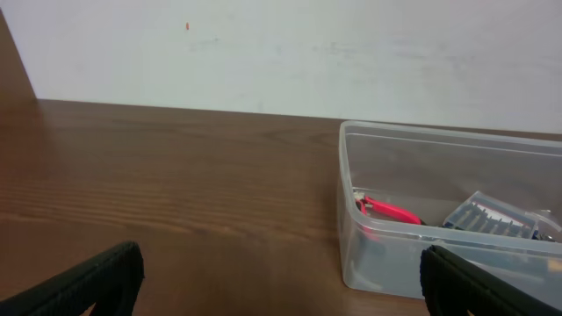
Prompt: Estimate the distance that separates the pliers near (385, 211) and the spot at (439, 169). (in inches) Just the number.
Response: 4

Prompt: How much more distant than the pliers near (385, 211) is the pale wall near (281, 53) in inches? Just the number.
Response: 7

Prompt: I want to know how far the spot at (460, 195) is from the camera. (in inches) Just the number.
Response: 16

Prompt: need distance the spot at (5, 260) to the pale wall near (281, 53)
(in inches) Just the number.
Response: 19

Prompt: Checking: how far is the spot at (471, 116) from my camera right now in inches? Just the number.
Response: 23

